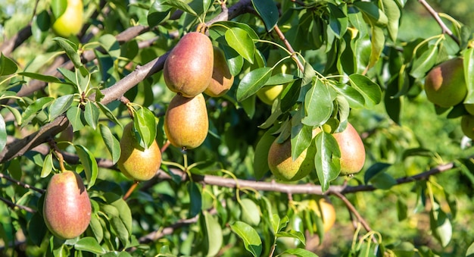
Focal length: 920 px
Prompt: How long would the ripe pear at <67, 205> be if I held it up to a ruler? Round it.
Response: Roughly 0.1m.

Prompt: How far off is the ripe pear at <67, 205> from whoever took this picture? Round it.
Response: Roughly 1.3m.

Prompt: Estimate the camera's range to the green leaf at <327, 159>. Round it.
Response: Roughly 1.2m.

